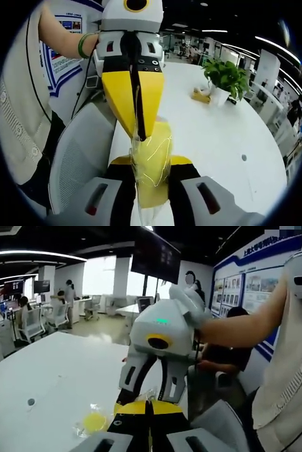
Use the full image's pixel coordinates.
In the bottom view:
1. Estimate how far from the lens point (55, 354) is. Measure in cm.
65.1 centimetres
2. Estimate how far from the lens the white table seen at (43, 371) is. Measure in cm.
47.5 centimetres
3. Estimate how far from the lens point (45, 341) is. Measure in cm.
77.8 centimetres
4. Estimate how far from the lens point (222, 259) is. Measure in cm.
278.8 centimetres
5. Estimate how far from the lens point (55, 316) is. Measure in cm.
228.1 centimetres
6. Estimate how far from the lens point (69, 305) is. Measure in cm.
286.6 centimetres
